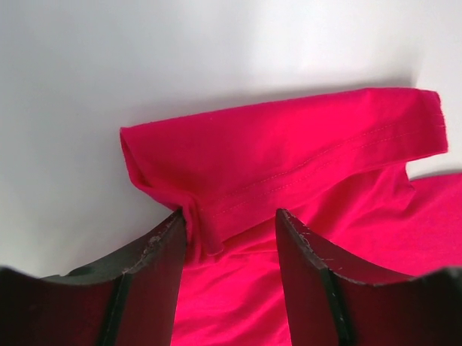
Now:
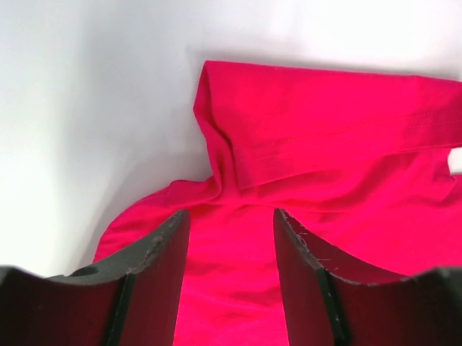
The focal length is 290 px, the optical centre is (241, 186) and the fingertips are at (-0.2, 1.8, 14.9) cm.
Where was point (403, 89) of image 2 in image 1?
[357, 104]
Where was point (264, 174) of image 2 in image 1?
[225, 229]
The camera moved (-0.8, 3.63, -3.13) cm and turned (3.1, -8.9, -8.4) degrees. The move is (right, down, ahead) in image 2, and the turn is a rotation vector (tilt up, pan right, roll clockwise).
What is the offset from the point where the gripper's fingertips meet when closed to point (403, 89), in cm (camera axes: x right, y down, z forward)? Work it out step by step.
In image 1: (357, 104)
Lens distortion: small
Without the rotation = (357, 104) rotated by (-3.1, 8.9, 8.4) degrees = (422, 137)
Parallax in y = 137 - 89 = 48 px
Pixels from centre = 137 - 186 = -49 px
Depth = (focal length × move down - pixels from centre × move ahead) / parallax = (290 × 3.63 - (-49) × (-3.13)) / 48 = (1052.7 - 153.37) / 48 = 899.33 / 48 = 18.7 cm
Right of the camera ≈ 10.6 cm
Down from the camera ≈ -6.4 cm
From the fingertips = (right, down, depth) - fingertips = (10.6, -6.4, 18.7) - (-0.2, 1.8, 14.9) = (10.8, -8.2, 3.8) cm
Between the fingers? no
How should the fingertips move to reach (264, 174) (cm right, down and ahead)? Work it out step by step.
In image 1: (225, 229)
Lens distortion: small
Without the rotation = (225, 229) rotated by (-3.1, 8.9, 8.4) degrees = (263, 246)
Parallax in y = 246 - 174 = 72 px
Pixels from centre = 246 - 186 = 60 px
Depth = (focal length × move down - pixels from centre × move ahead) / parallax = (290 × 3.63 - 60 × (-3.13)) / 72 = (1052.7 - (-187.8)) / 72 = 1240.5 / 72 = 17.2 cm
Right of the camera = (x - centre x) × depth / focal length = (264 - 241) × 17.2 / 290 = 1.4 cm
Down from the camera = (y - centre y) × depth / focal length = (174 - 186) × 17.2 / 290 = -0.7 cm
From the fingertips = (right, down, depth) - fingertips = (1.4, -0.7, 17.2) - (-0.2, 1.8, 14.9) = (1.6, -2.5, 2.3) cm
Between the fingers? no
